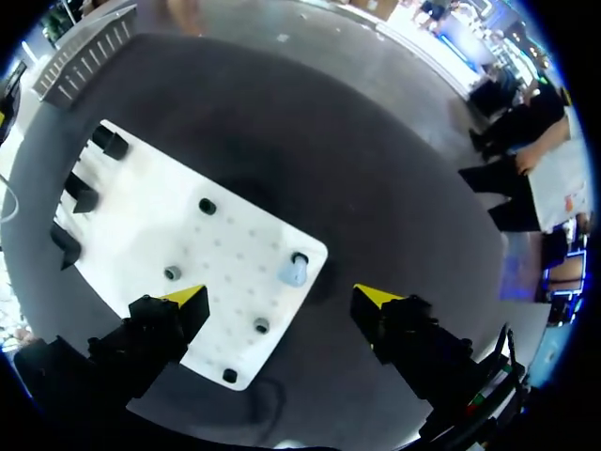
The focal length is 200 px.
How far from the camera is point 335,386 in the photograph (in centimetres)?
14.4

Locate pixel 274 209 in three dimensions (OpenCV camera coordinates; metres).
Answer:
(-0.011, -0.008, 0.159)

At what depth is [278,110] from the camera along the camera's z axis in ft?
0.564

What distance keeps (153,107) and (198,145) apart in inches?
3.46

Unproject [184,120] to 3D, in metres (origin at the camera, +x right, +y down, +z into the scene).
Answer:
(-0.102, -0.097, 0.158)

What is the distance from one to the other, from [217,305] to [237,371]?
2.59 inches

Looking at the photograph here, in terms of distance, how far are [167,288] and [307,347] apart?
0.420 ft

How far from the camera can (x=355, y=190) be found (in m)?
0.171

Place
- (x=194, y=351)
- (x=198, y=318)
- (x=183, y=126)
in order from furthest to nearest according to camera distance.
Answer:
(x=183, y=126) → (x=194, y=351) → (x=198, y=318)

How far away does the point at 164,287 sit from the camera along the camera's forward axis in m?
0.133

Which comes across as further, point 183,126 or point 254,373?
point 183,126

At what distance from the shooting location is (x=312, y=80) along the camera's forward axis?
18.3 cm

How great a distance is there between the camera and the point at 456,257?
178mm

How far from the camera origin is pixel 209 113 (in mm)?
162

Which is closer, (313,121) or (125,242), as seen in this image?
(125,242)

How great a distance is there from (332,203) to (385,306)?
0.339 ft

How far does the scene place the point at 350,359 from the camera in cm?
15.0

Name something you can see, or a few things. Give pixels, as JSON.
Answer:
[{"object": "blue earbud", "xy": [293, 272]}]
